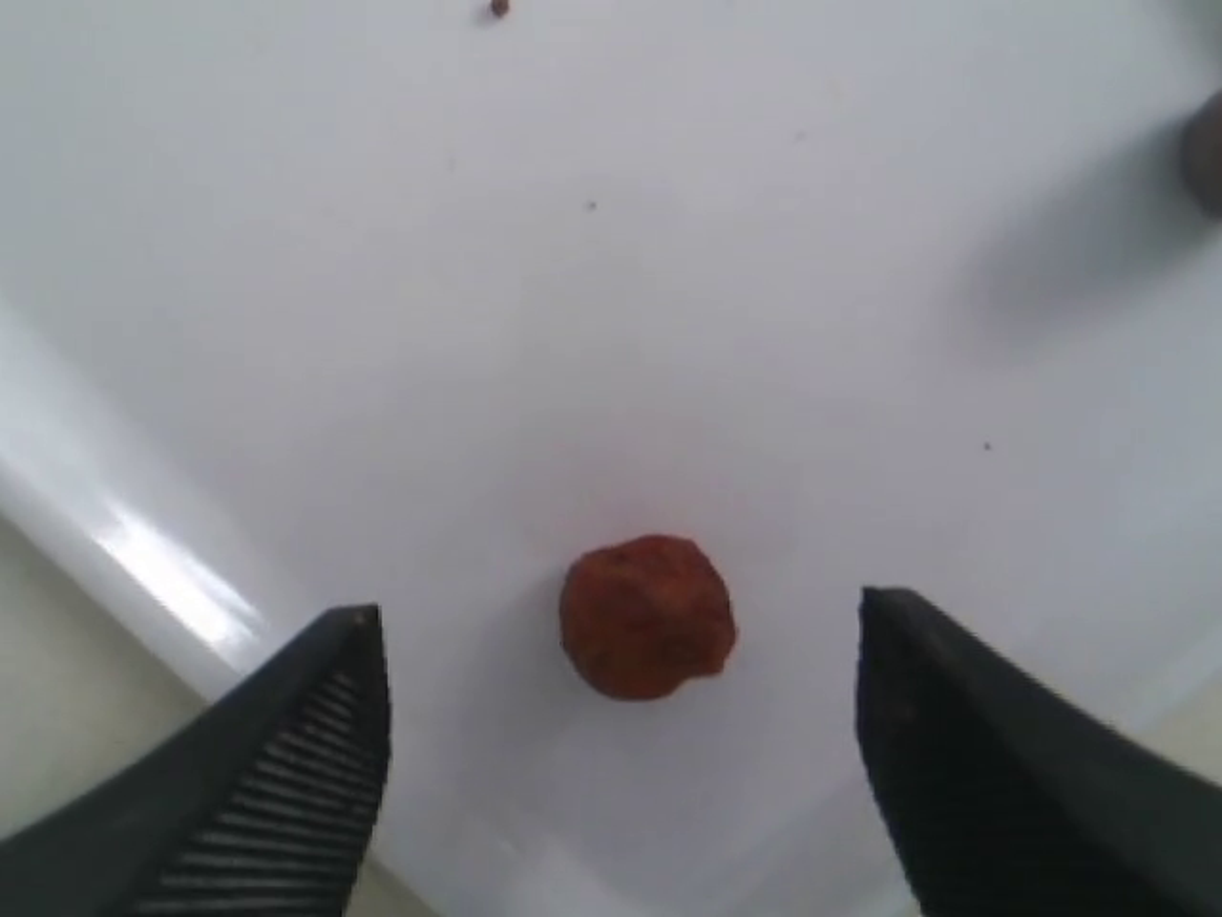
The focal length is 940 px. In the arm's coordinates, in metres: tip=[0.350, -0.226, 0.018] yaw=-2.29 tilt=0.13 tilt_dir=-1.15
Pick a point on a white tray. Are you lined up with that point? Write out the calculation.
White tray: at (631, 251)
Where the gripper would land: (617, 642)
Error right in the picture ≈ 0.003 m
Error up in the picture ≈ 0.050 m
Picture right, in the arm's axes = (cos(yaw), sin(yaw)) = (cos(-2.29), sin(-2.29)) = (-0.659, -0.752)
Picture up, in the arm's axes = (-sin(yaw), cos(yaw)) = (0.752, -0.659)
Move = error right · picture right + error up · picture up = 0.003 · (-0.659, -0.752) + 0.050 · (0.752, -0.659) = (0.036, -0.035) m
Target = tip + move = (0.350, -0.226) + (0.036, -0.035) = (0.386, -0.261) m
Length of the move = √(0.036² + (-0.035)²) = 0.050 m
Lined up (within 0.02 m)? 0.050 ≥ 0.02, so no
